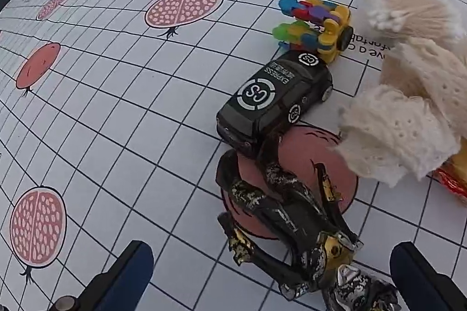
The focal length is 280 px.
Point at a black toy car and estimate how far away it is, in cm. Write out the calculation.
Location: (276, 98)
Endpoints: (253, 75), (292, 124)
Apparent size = sqrt((292 - 253)**2 + (124 - 75)**2) = 63 px
Physical size ~ 3.2 cm
Depth = focal length * physical size / apparent size = 280 * 3.2 / 63 = 14.2 cm
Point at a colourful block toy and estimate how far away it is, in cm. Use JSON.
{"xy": [320, 13], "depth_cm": 14.3}
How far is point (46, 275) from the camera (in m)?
0.134
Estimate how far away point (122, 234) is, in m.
0.142
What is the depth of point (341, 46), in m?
0.154
